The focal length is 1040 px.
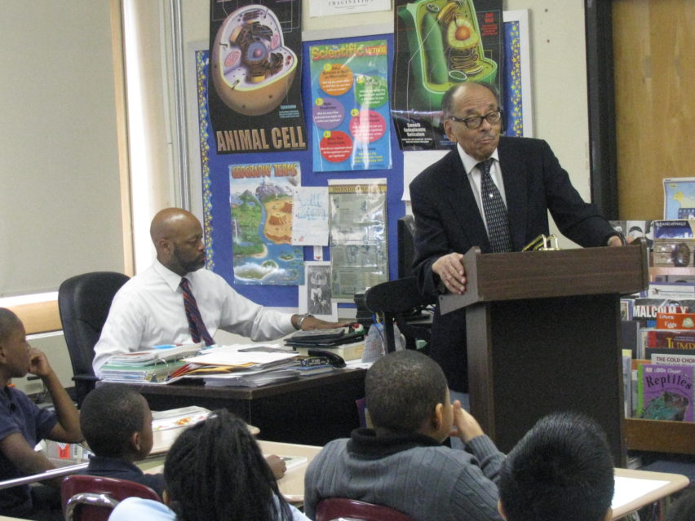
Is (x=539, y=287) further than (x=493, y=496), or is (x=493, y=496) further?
(x=539, y=287)

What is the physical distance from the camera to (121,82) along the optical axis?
5757mm

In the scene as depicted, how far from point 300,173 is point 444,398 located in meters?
3.19

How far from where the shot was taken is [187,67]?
5453 millimetres

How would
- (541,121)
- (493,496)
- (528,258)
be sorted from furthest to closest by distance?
(541,121)
(528,258)
(493,496)

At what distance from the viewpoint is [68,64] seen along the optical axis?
5529 mm

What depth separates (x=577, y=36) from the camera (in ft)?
14.5

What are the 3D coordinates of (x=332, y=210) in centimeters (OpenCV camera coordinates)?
(-7, -24, 510)

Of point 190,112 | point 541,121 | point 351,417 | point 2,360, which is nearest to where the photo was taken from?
point 2,360

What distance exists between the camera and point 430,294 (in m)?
2.90

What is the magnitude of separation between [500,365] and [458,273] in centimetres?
26

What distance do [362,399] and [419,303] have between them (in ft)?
1.33

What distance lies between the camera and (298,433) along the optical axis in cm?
356

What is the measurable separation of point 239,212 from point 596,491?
4034 millimetres

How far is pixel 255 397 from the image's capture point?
3.32 meters

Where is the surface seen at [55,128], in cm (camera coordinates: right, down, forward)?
(-155, -70, 548)

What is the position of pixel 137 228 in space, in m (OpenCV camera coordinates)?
(-1.18, -0.18, 5.82)

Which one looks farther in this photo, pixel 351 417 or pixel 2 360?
pixel 351 417

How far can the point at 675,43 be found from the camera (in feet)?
14.2

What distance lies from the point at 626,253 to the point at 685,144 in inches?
84.4

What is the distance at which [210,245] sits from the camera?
544 cm

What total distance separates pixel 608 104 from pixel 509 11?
1.98ft

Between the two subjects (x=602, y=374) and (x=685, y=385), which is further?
(x=685, y=385)
